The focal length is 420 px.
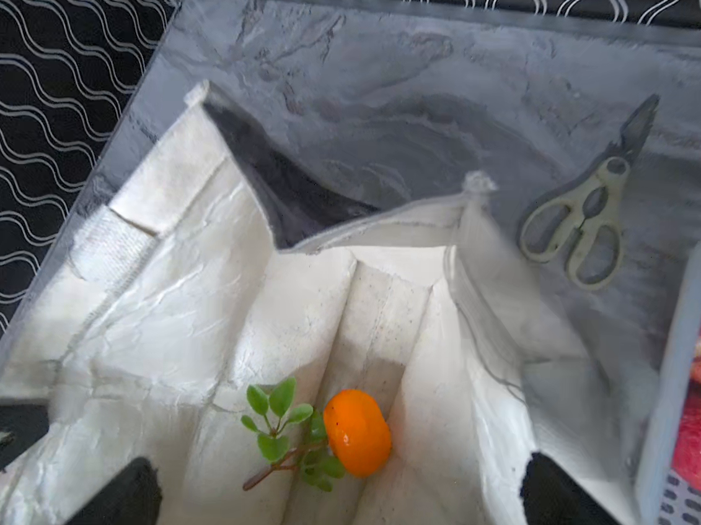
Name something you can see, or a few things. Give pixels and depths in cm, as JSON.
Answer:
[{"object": "leafy sprig", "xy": [274, 448], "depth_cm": 34.2}]

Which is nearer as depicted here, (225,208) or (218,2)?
(225,208)

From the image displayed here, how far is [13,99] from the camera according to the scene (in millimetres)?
497

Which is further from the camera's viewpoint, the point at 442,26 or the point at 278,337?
the point at 442,26

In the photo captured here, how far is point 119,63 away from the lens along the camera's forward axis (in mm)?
610

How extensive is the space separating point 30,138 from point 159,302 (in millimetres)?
465

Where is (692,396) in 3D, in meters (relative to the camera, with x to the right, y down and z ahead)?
(0.258, 0.094, 0.323)

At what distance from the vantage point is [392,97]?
0.476 meters

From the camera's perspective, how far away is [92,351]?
0.734 feet

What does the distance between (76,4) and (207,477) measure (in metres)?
0.584

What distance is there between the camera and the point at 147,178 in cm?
18.1

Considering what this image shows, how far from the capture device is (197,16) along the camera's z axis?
0.594 m

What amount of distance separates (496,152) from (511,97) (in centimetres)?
6.4

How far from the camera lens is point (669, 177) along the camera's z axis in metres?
0.381

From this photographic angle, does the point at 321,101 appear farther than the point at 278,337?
Yes

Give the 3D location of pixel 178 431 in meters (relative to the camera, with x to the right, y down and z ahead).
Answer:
(-0.120, 0.109, 0.290)

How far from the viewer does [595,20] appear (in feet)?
1.507

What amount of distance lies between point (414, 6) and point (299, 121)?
20.5 cm
